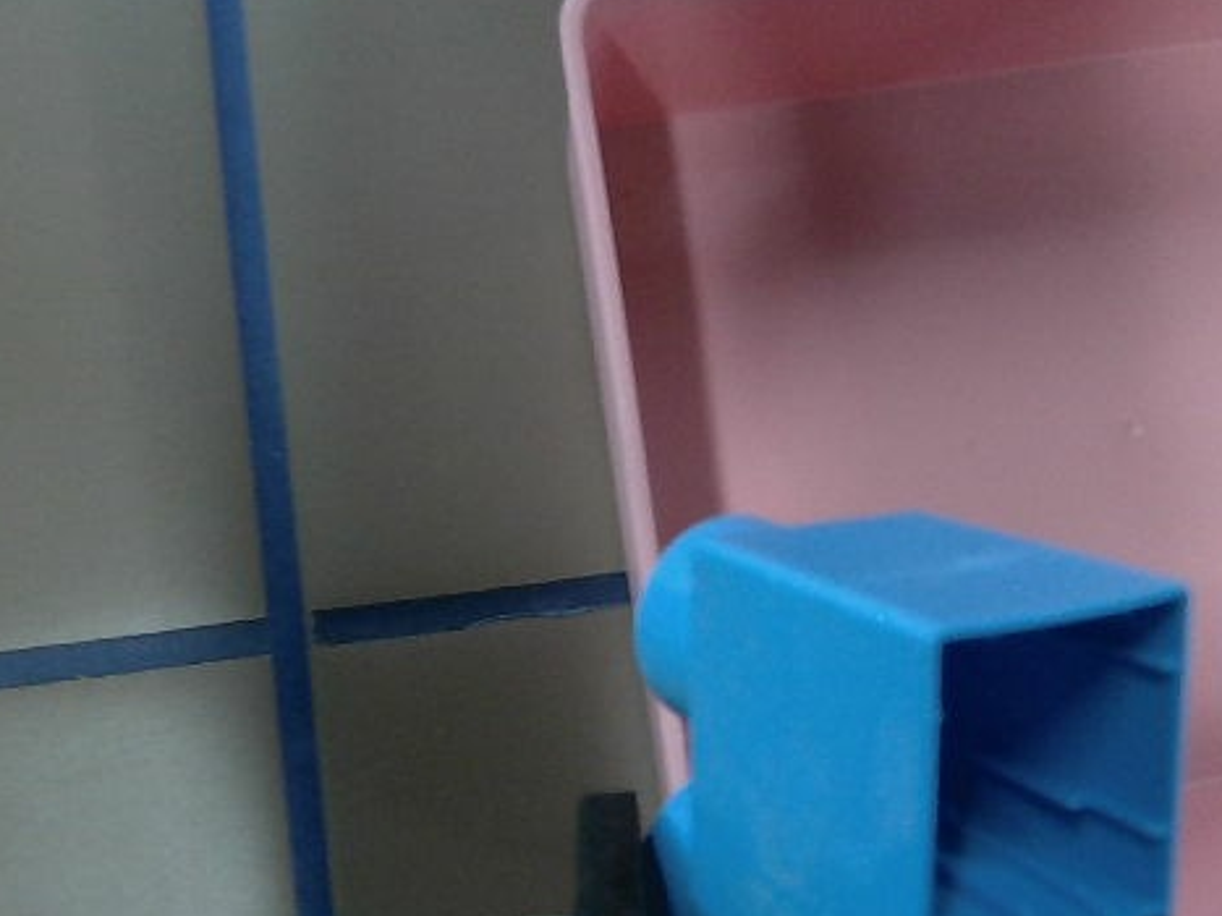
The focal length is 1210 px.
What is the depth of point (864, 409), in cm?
35.3
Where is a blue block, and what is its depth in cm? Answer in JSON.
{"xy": [932, 705], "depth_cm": 10.6}
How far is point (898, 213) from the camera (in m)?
0.36
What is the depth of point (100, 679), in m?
0.34
